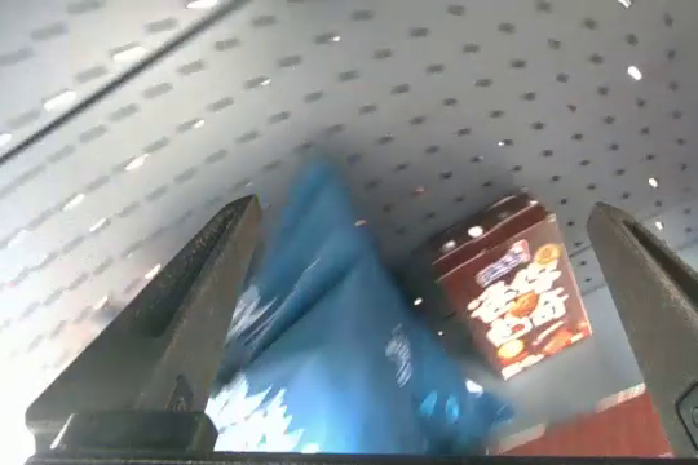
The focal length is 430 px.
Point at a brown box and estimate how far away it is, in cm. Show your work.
Pixel: (500, 265)
Endpoints: (457, 315), (567, 256)
Size in the image = sqrt((567 - 457)**2 + (315 - 256)**2) = 125 px
True size ~ 9.3 cm
Depth = focal length * true size / size in the image = 430 * 9.3 / 125 = 32.0 cm
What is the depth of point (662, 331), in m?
0.08
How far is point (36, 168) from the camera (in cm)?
26.1
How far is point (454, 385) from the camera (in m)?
0.34
